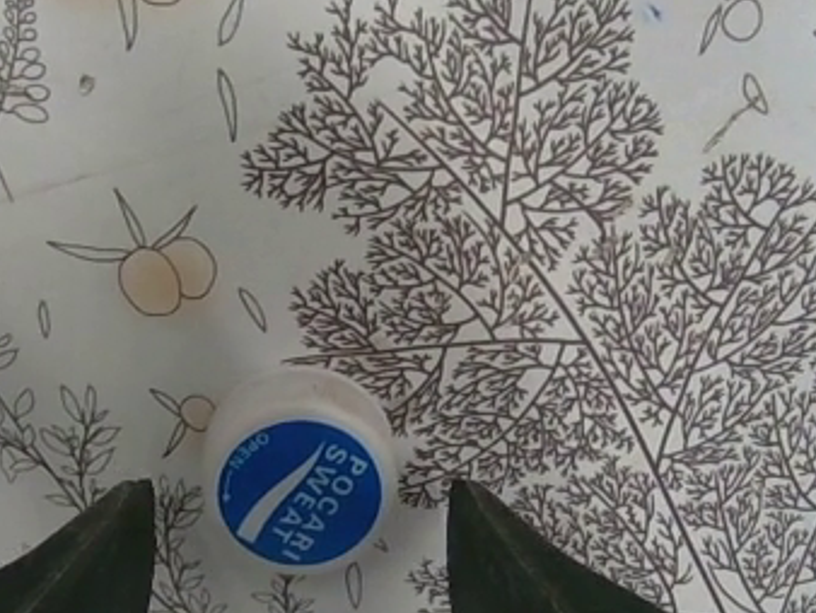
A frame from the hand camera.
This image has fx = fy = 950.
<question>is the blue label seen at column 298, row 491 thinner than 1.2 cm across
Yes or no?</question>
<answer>No</answer>
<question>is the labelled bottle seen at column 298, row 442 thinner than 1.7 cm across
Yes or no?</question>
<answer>No</answer>
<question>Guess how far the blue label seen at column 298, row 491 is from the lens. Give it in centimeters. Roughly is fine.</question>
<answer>About 14 cm</answer>
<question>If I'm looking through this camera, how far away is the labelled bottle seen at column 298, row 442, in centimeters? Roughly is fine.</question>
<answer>About 14 cm</answer>
